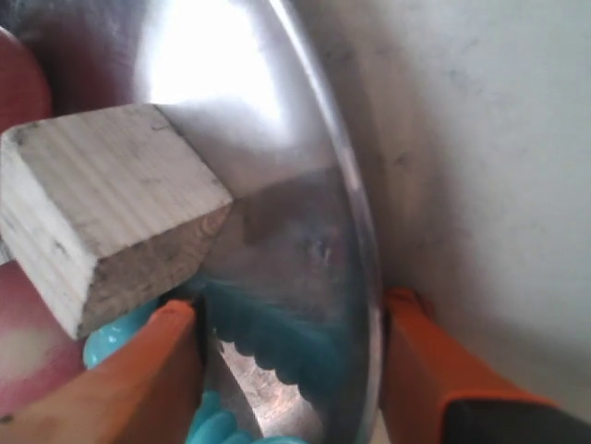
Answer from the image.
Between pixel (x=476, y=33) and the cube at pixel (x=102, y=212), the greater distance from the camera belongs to the cube at pixel (x=102, y=212).
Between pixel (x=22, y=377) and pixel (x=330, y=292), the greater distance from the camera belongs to pixel (x=22, y=377).
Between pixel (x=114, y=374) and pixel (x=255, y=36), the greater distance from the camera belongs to pixel (x=255, y=36).
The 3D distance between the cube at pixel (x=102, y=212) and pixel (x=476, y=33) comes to 11 cm.
